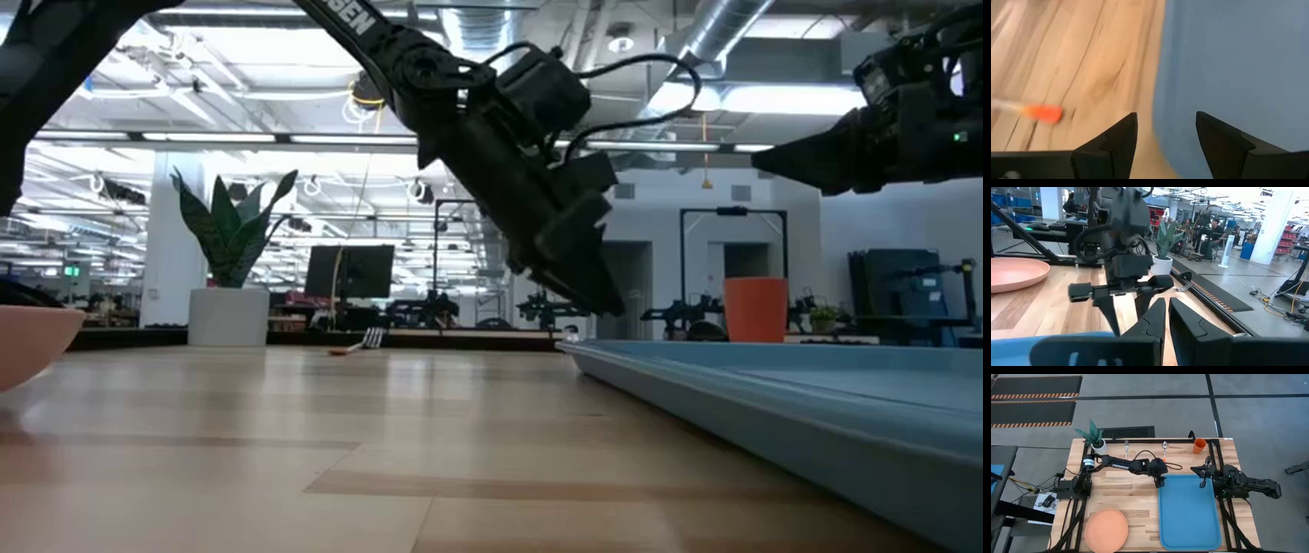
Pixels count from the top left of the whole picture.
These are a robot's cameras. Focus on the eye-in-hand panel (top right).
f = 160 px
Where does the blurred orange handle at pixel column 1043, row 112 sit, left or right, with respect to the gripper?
left
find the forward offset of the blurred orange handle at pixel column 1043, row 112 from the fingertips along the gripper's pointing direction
4.9 cm
